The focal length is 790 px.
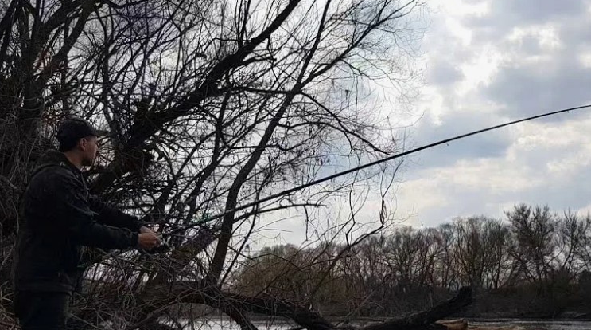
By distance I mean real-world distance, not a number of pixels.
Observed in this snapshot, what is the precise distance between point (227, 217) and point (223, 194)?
519mm

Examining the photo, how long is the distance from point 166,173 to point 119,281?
68.2 inches

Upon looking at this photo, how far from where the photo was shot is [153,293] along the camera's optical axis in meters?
7.74

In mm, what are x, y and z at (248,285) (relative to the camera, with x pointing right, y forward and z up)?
(-536, 9013, -1381)

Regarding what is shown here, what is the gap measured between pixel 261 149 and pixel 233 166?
394mm

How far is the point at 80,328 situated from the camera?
7.23 m

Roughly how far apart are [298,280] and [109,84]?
10.5 ft

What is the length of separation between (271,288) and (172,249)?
2.26 meters

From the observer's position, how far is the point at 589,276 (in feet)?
214

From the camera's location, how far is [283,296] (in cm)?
980

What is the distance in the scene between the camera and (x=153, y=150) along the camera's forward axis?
8815 millimetres

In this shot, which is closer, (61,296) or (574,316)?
(61,296)

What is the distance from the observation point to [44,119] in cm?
776

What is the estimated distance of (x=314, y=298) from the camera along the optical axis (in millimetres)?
10655

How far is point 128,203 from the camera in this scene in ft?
29.0

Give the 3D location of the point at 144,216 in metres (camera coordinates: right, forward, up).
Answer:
(-1.61, 8.47, -0.55)

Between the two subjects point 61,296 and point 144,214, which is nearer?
point 61,296

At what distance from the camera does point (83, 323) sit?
7.01m

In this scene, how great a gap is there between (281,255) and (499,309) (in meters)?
56.4

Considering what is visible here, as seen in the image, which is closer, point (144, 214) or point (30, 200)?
point (30, 200)

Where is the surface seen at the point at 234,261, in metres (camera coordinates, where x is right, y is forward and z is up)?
(-0.64, 8.20, -1.00)

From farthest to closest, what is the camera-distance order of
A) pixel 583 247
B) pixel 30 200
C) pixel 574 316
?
pixel 583 247 → pixel 574 316 → pixel 30 200

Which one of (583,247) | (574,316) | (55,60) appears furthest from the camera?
(583,247)
